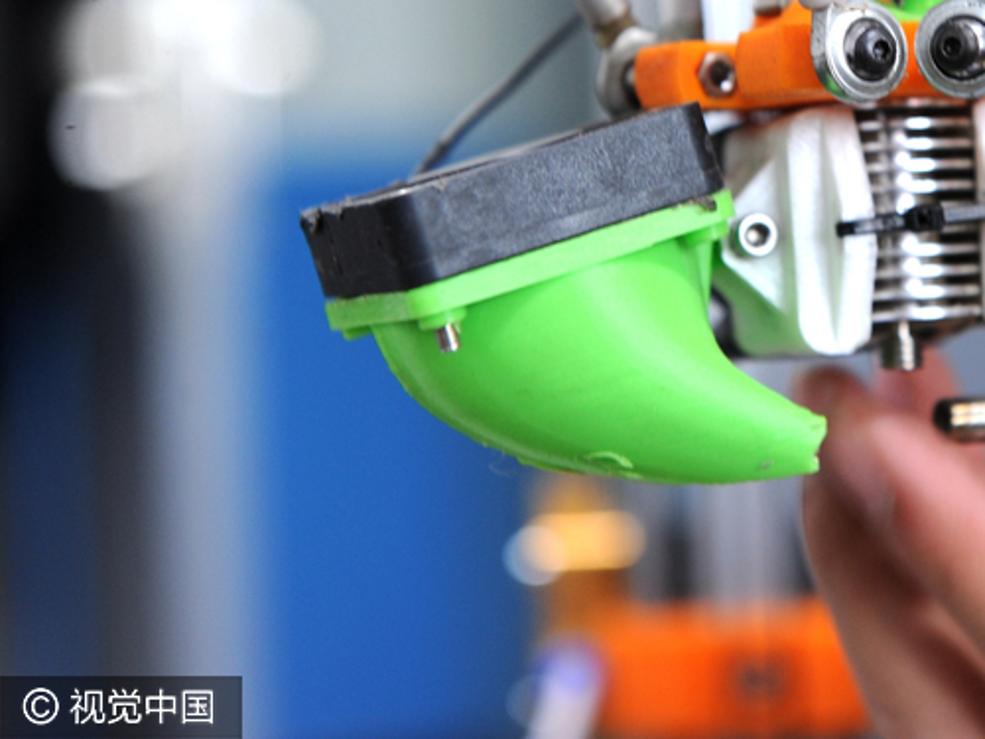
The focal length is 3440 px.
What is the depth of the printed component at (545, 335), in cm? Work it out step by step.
Edge pixels: (326, 317), (733, 209)
Real span ~ 5.1 cm
Span in pixels = sqrt((733 - 326)**2 + (317 - 209)**2) = 421 px
Distance from the camera = focal length * real span / span in pixels = 3440 * 5.1 / 421 = 41.7 cm
